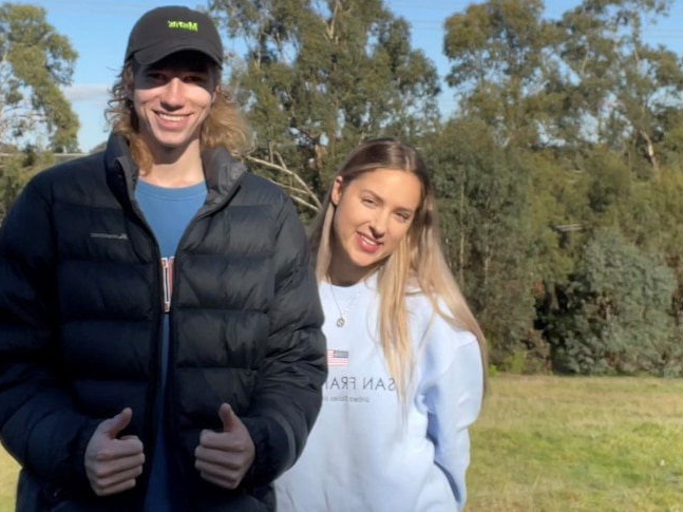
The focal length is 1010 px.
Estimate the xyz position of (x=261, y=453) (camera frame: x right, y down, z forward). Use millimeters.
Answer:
(-121, 297, 1520)

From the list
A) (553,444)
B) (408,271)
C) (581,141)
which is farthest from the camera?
(581,141)

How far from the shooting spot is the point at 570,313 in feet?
59.9

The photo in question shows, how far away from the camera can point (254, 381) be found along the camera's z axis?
161 cm

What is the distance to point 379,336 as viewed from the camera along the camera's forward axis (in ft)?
6.78

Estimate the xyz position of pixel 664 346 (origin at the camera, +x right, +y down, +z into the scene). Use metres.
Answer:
(5.46, 1.53, 17.17)

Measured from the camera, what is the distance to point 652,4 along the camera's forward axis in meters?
24.7

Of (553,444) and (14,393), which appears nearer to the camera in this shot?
(14,393)

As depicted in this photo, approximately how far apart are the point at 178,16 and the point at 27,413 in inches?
26.2

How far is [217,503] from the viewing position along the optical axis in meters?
1.54

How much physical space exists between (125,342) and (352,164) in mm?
860

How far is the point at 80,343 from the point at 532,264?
54.2ft

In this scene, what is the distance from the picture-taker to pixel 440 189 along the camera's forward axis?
16797mm

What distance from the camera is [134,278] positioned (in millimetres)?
1535

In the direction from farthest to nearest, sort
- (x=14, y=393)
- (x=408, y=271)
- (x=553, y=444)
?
(x=553, y=444) → (x=408, y=271) → (x=14, y=393)

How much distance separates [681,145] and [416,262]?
20654mm

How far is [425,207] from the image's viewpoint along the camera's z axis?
7.32ft

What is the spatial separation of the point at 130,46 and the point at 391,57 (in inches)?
768

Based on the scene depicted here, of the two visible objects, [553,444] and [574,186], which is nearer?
[553,444]

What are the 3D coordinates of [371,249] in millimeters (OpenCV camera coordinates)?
(62, -13, 2138)

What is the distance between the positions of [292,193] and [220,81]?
16628 millimetres

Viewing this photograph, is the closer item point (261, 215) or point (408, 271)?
point (261, 215)

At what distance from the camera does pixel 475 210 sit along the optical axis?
1698 centimetres
